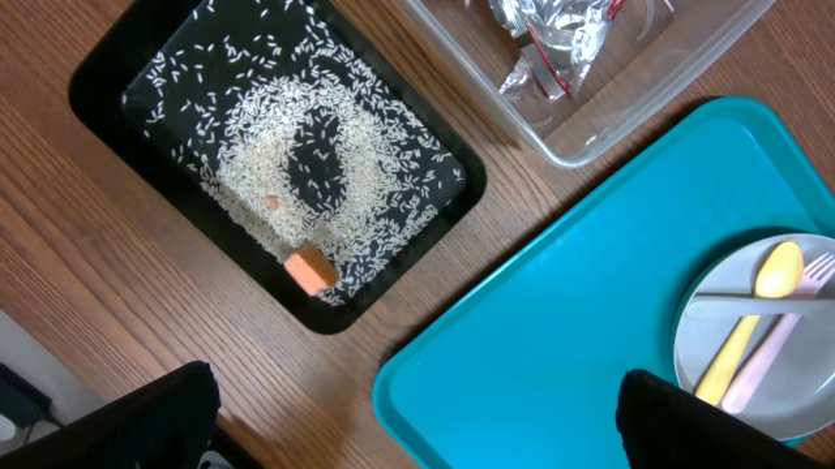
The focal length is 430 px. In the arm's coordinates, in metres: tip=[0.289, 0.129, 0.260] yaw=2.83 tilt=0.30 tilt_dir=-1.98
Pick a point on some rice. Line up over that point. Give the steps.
Rice: at (261, 153)
Spot straight below the gripper: (408, 227)
Error right in the picture ≈ -0.120 m
Error up in the picture ≈ 0.061 m
Picture right, in the arm's axes = (cos(yaw), sin(yaw)) = (cos(2.83), sin(2.83)) = (-0.952, 0.307)
Picture up, in the arm's axes = (-sin(yaw), cos(yaw)) = (-0.307, -0.952)
Move = error right × picture right + error up × picture up = -0.120 × (-0.952, 0.307) + 0.061 × (-0.307, -0.952) = (0.096, -0.095) m
Target = tip + move = (0.289, 0.129) + (0.096, -0.095) = (0.385, 0.034) m
Length of the move = √(0.096² + (-0.095)²) = 0.135 m
Lined up already (within 0.02 m)? 0.135 ≥ 0.02, so no
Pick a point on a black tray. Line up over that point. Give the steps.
Black tray: at (131, 137)
Spot straight below the gripper: (408, 227)
Error right in the picture ≈ -0.221 m
Error up in the picture ≈ 0.073 m
Picture right, in the arm's axes = (cos(yaw), sin(yaw)) = (cos(2.83), sin(2.83)) = (-0.952, 0.307)
Picture up, in the arm's axes = (-sin(yaw), cos(yaw)) = (-0.307, -0.952)
Move = error right × picture right + error up × picture up = -0.221 × (-0.952, 0.307) + 0.073 × (-0.307, -0.952) = (0.188, -0.137) m
Target = tip + move = (0.289, 0.129) + (0.188, -0.137) = (0.477, -0.008) m
Length of the move = √(0.188² + (-0.137)²) = 0.233 m
Lined up already (within 0.02 m)? 0.233 ≥ 0.02, so no
